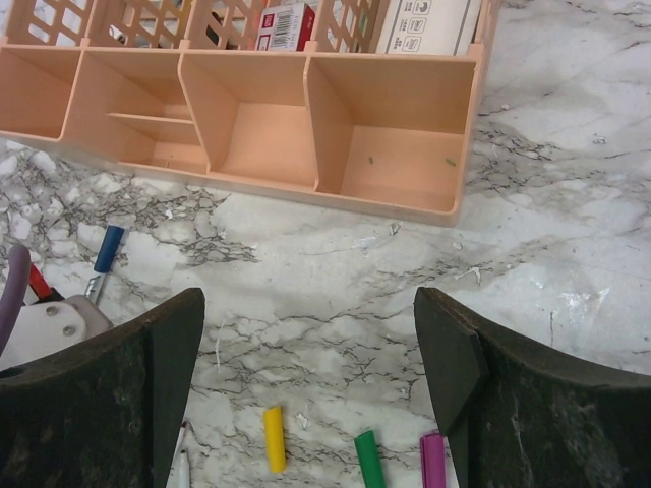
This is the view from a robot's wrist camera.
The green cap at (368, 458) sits 15 centimeters from the gripper's fingertips.
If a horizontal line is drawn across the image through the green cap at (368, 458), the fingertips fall above it.
